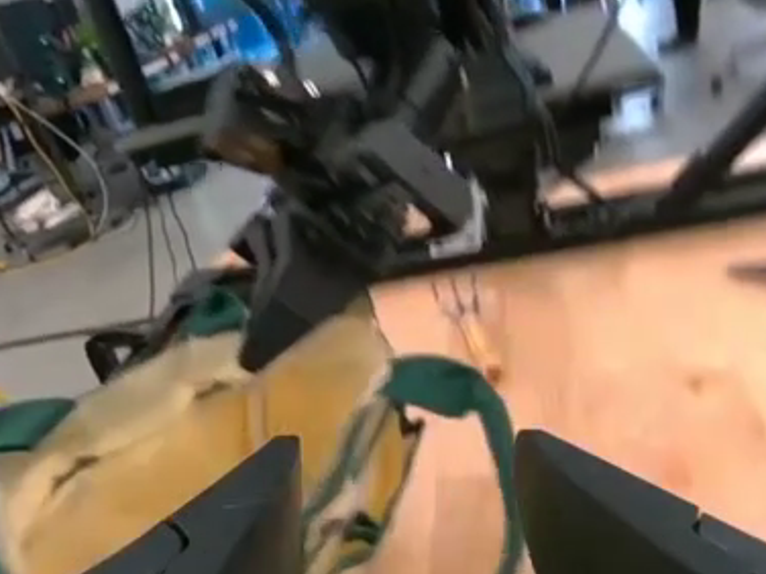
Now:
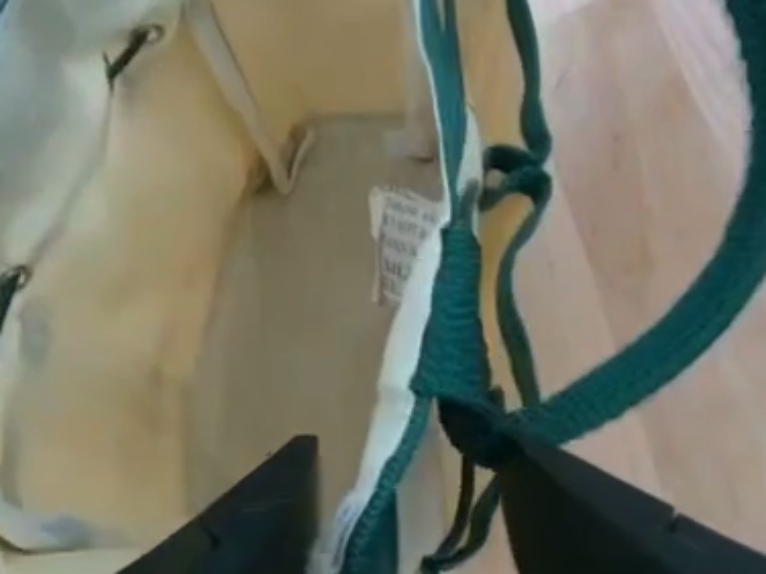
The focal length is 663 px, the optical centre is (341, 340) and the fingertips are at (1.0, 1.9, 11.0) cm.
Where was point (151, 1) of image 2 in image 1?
[233, 374]
